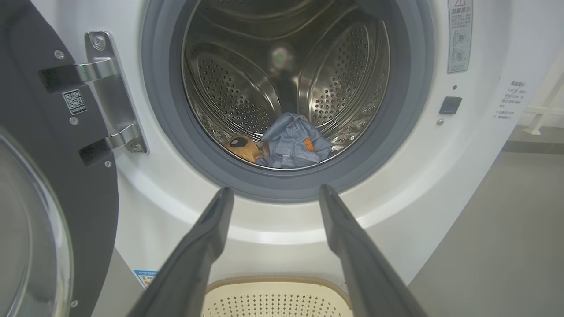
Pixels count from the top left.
Prompt: How far off is the steel drum located at (246, 88) from the surface at (488, 258), in cm? No need to be exact.
Response: Approx. 91 cm.

Prompt: The surface at (325, 176) and the surface at (312, 83): distance, in cm? No need to be exact.
Response: Approx. 34 cm.

Prompt: what is distance of the steel drum located at (246, 88) to the camera
In cm, please. No need to be exact.
Response: Approx. 63 cm.

Prompt: depth from camera for the surface at (518, 130)
In cm, please. No need to be exact.
Response: Approx. 26 cm.

Prompt: What distance is there between the surface at (278, 140) and the surface at (304, 227), in cm? No need to be exact.
Response: Approx. 20 cm.

Prompt: What's the extra depth of the surface at (488, 258) beyond the surface at (466, 74), in cm? No need to be exact.
Response: Approx. 38 cm.

Prompt: Work out how far the surface at (304, 227) is from the camera's viewpoint. In cm, please. No need to be exact.
Response: Approx. 37 cm.

Prompt: In terms of depth, which comes first from the camera: the surface at (278, 140) or the surface at (312, 83)?
Response: The surface at (278, 140).

